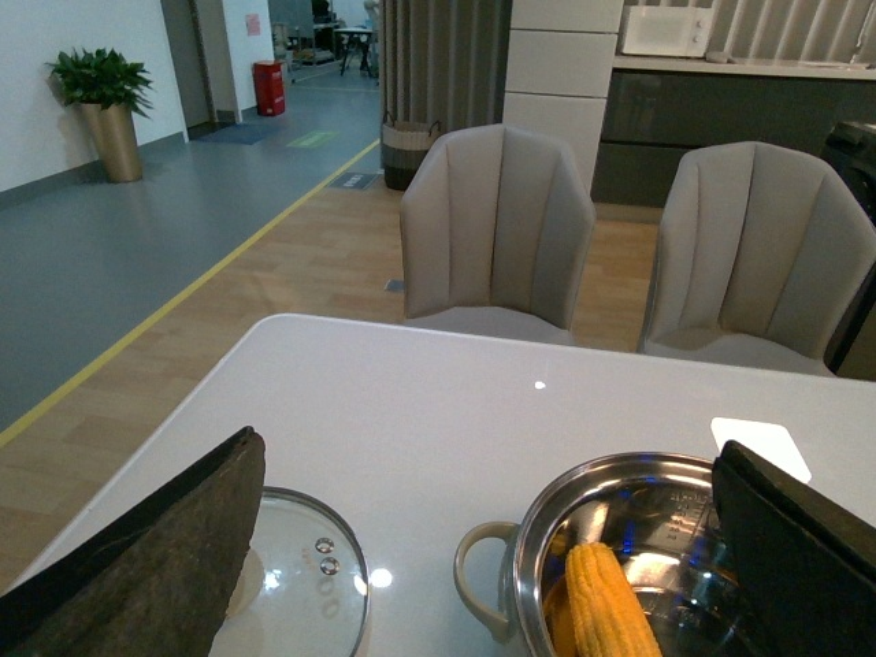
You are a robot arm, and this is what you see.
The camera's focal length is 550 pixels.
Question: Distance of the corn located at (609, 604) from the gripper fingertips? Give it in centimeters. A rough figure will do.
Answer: 29 cm

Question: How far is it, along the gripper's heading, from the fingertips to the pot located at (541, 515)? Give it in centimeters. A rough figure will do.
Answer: 18 cm

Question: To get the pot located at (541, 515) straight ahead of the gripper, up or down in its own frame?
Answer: down

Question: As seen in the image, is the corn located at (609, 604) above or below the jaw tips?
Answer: below

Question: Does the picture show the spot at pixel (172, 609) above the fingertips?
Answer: no

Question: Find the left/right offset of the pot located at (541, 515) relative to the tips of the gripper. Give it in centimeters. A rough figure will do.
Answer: 6 cm to the right

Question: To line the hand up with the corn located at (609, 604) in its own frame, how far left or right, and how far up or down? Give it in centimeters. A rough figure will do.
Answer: 10 cm to the right, 24 cm down

